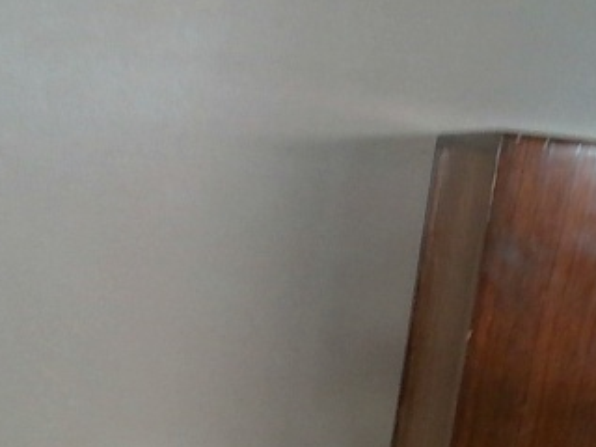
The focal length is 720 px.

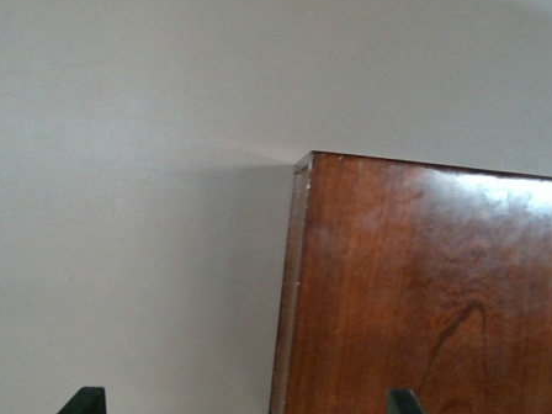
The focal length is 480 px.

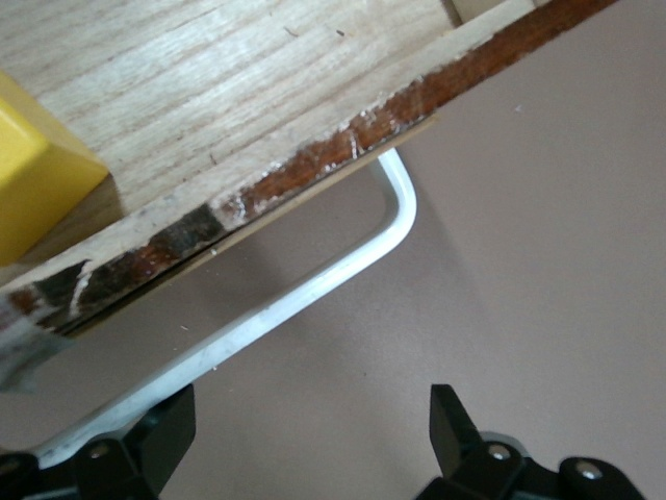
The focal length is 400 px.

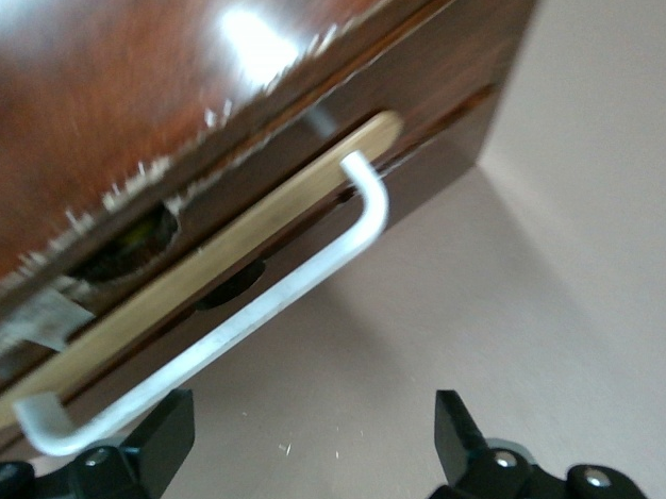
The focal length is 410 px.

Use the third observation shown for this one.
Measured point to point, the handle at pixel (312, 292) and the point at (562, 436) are 301 millimetres apart.
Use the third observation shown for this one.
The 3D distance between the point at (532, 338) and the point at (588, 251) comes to 86 millimetres.
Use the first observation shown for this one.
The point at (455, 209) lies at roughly 496 millimetres from the camera.
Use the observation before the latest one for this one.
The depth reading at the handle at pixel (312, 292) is 132 millimetres.
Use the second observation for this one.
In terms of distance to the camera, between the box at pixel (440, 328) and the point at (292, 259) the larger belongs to the point at (292, 259).
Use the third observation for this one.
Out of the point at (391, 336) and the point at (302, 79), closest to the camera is the point at (302, 79).
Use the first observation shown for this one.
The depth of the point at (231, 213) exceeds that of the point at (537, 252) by 215 millimetres.
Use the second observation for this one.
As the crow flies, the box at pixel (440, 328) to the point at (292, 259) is 158 millimetres.
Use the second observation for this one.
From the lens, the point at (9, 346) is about 607 millimetres away.
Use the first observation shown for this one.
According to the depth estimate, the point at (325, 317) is 621 millimetres from the camera.
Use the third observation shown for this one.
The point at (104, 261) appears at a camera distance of 96 millimetres.
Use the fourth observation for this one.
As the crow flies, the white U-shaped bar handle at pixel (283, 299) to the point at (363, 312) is 156 millimetres.
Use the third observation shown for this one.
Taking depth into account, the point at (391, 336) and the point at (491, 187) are 136 millimetres apart.
